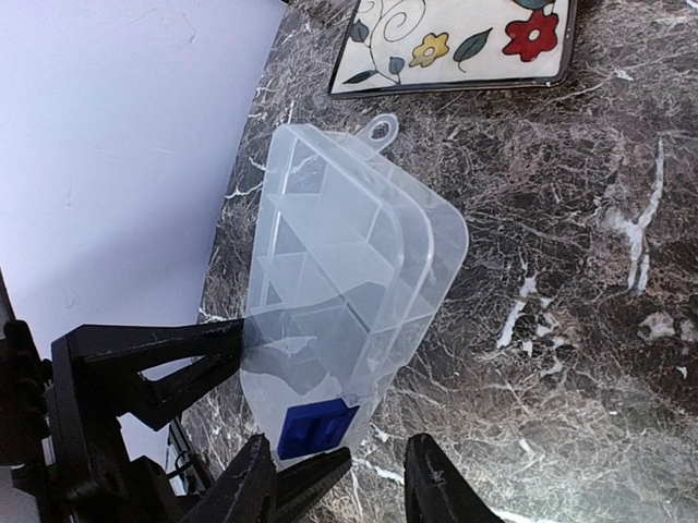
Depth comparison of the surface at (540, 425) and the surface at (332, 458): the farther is the surface at (540, 425).
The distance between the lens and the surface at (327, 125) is 12.8 in.
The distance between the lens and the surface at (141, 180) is 18.1 in.
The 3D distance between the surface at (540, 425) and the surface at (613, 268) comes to 3.1 in.
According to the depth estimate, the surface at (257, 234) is 4.9 in from the camera.
